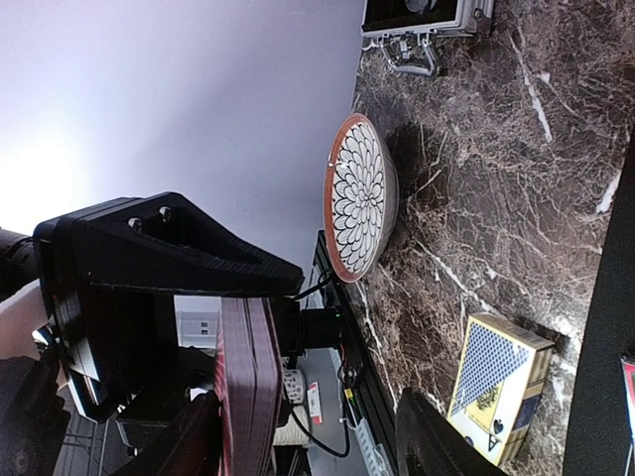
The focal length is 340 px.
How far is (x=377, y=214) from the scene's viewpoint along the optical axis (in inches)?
15.33

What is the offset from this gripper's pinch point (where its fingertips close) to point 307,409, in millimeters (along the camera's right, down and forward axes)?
(-3, 347, 634)

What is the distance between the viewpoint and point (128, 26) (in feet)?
1.326

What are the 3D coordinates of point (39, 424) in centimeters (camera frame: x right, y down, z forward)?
(-8.2, 5.7, 7.0)

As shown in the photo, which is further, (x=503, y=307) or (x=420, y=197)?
(x=420, y=197)

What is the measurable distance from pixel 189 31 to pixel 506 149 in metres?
0.468

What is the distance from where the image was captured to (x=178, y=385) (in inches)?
5.93

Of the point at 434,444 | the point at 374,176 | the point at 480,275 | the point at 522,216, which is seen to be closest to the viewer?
the point at 434,444

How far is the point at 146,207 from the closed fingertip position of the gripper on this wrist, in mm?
97

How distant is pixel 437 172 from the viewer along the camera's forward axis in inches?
11.35

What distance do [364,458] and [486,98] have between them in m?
0.459

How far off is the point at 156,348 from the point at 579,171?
249 mm

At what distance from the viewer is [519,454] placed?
16.6 centimetres

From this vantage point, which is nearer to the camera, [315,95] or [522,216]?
[522,216]

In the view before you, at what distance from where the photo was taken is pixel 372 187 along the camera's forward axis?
1.314ft

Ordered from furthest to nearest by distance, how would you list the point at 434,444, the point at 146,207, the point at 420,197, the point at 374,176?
the point at 374,176, the point at 420,197, the point at 146,207, the point at 434,444

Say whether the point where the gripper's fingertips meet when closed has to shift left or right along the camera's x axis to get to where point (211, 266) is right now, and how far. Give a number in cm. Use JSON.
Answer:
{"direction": "left", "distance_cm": 3.2}

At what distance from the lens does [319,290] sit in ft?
1.942

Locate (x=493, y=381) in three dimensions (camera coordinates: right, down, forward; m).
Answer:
(0.119, 0.091, 0.183)

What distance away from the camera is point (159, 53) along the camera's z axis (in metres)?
0.439

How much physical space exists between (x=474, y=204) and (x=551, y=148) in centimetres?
8.3

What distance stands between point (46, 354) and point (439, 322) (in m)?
0.284

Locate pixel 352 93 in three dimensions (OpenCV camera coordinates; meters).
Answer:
(0.074, -0.242, 0.530)

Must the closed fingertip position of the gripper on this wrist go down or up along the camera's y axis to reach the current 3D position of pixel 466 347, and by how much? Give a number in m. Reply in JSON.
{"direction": "down", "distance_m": 0.025}

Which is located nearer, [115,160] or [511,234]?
[511,234]

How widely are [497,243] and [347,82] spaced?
406 mm

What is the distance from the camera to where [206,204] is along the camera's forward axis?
0.591 m
